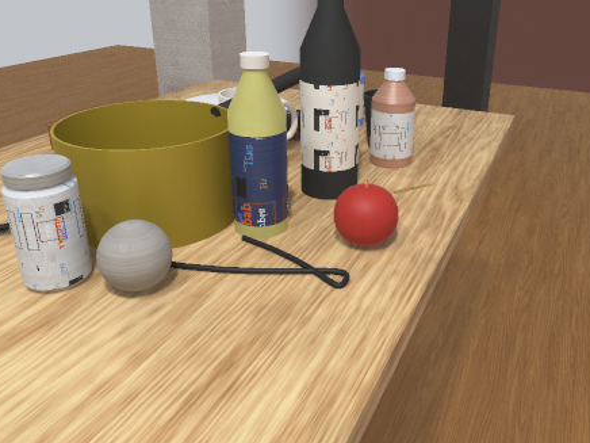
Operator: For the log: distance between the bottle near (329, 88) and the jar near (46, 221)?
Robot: 33.6 cm
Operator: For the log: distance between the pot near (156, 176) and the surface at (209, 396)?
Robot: 24.6 cm
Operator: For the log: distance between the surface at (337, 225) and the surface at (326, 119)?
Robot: 15.2 cm
